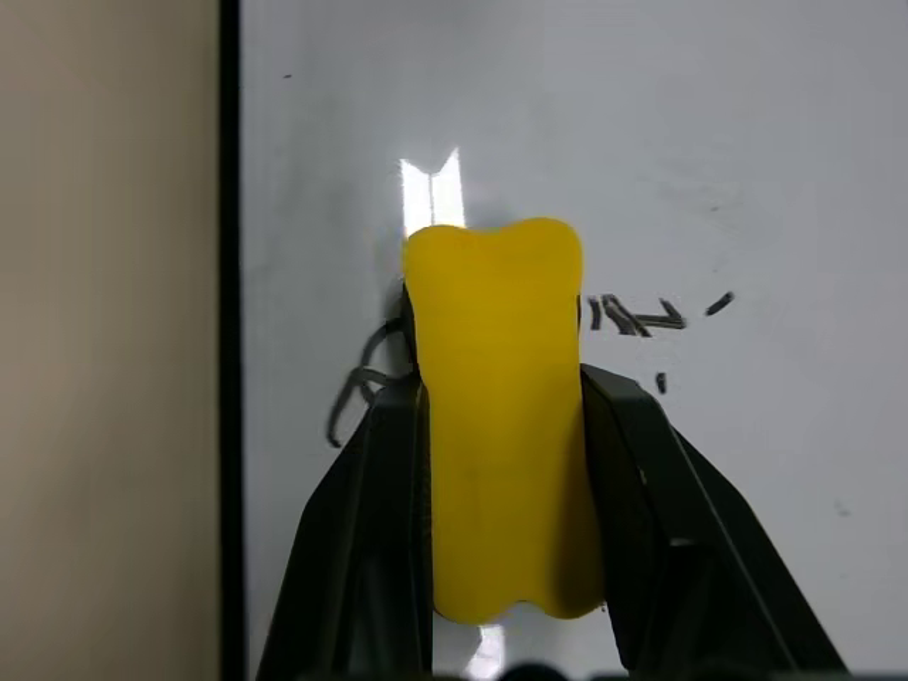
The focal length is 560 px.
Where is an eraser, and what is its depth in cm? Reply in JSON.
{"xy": [501, 424], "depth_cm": 8.8}
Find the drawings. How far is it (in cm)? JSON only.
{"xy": [646, 321], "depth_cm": 12.0}
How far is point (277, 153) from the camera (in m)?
0.110
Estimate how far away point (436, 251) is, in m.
0.093
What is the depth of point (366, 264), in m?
0.108
